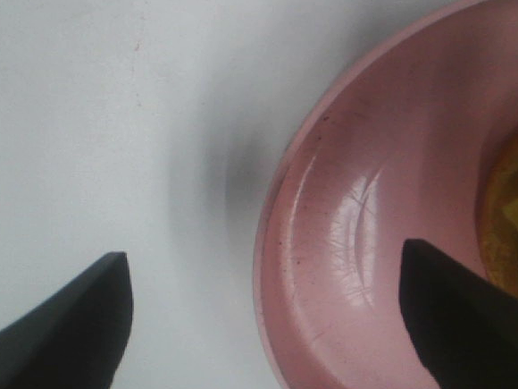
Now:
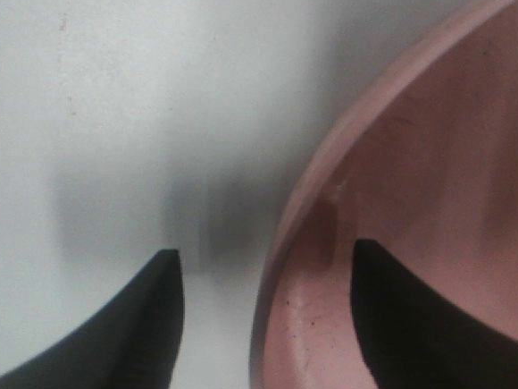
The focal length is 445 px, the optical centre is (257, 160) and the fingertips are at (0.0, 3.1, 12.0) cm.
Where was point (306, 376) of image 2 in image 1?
[294, 304]
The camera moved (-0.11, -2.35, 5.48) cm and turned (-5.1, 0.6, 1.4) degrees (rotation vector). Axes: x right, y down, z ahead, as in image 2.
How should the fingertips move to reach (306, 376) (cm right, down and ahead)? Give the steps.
Same point in image 1: (294, 304)
Lens distortion: small
Without the rotation = (294, 304) rotated by (5.1, -0.6, -1.4) degrees = (291, 260)
Parallax in y = 260 - 376 = -116 px
Pixels from centre = 260 - 160 = 100 px
Depth = (focal length * move down - pixels from centre * move ahead) / parallax = (445 * (-2.35) - 100 * 5.48) / (-116) = (-1045.75 - 548) / (-116) = -1593.75 / (-116) = 13.7 cm
Right of the camera = (x - centre x) * depth / focal length = (306 - 257) * 13.7 / 445 = 1.5 cm
Down from the camera = (y - centre y) * depth / focal length = (376 - 160) * 13.7 / 445 = 6.6 cm
Offset = (right, down, depth) - fingertips = (1.5, 6.6, 13.7) - (0.0, 3.1, 12.0) = (1.5, 3.5, 1.7) cm
Between the fingers? no
